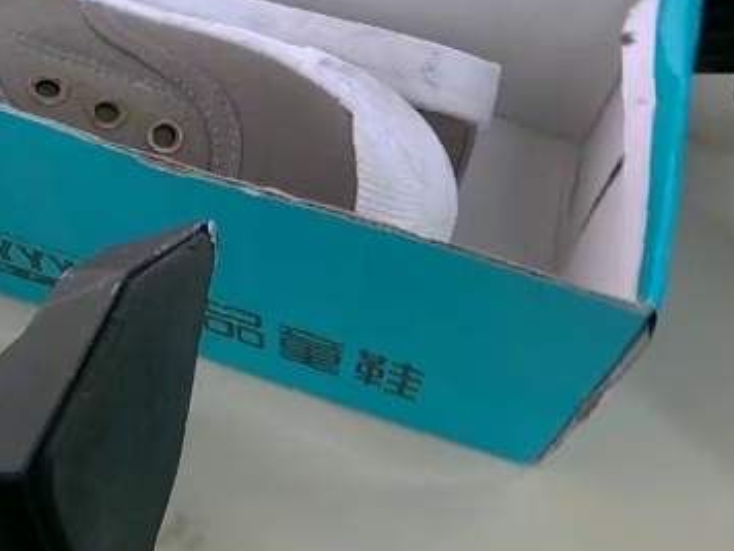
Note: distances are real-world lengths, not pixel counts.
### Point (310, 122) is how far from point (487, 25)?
90 mm

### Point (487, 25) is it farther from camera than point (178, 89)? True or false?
true

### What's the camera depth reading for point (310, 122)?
194 mm

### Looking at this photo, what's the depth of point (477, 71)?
228 mm

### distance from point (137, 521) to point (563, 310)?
94 mm

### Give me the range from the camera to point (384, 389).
206 mm

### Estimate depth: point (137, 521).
79 mm

